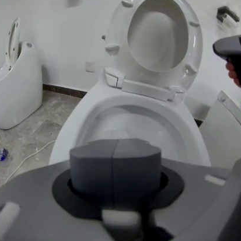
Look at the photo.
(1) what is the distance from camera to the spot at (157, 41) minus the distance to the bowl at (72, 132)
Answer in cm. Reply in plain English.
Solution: Something like 9.7 centimetres.
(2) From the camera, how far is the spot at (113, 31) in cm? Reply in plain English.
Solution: It's about 20.7 centimetres away.
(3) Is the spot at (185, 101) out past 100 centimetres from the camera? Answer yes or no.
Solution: no
